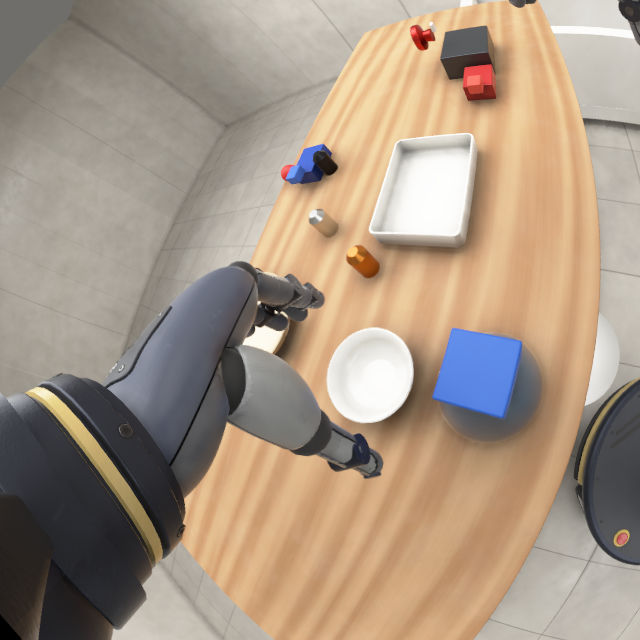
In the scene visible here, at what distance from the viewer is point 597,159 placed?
86.3 cm

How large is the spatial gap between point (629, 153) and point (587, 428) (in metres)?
1.221

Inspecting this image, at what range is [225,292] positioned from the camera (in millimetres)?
113

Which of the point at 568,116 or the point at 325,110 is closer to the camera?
the point at 568,116

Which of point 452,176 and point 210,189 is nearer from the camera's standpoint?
point 452,176

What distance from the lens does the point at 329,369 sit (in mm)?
345

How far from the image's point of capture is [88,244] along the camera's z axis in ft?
8.393

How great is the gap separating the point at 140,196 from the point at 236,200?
4.590 ft

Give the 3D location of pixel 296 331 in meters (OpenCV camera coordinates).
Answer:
(-0.033, 0.016, 0.441)

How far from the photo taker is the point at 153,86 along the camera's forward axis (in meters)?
2.582

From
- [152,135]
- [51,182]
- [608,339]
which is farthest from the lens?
[152,135]

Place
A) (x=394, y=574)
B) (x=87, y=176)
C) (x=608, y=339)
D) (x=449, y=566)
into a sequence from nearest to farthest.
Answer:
(x=449, y=566)
(x=394, y=574)
(x=608, y=339)
(x=87, y=176)

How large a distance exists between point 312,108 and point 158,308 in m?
2.313

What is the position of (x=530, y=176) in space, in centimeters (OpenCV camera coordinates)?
(25.9, -17.7, 29.7)

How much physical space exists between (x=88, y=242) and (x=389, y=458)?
136.44 inches

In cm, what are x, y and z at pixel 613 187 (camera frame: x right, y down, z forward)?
(121.3, -54.8, 80.5)

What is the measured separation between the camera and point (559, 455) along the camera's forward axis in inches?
8.17

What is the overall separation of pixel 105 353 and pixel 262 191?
2437 millimetres

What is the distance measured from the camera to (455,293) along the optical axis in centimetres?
32.1

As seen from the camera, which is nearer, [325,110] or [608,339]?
[325,110]

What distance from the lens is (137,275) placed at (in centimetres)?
305.7

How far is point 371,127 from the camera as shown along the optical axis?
1.620 ft

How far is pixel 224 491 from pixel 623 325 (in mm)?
1243
